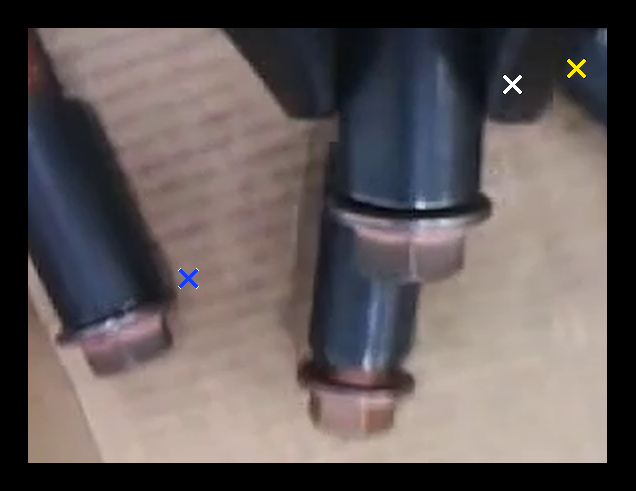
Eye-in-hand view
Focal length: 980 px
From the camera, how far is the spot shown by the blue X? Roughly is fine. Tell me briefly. About 18 cm from the camera.
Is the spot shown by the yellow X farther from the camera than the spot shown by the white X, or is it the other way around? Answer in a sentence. My answer is the spot shown by the yellow X.
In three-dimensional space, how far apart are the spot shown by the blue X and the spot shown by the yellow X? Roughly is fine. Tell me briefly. Around 8 cm.
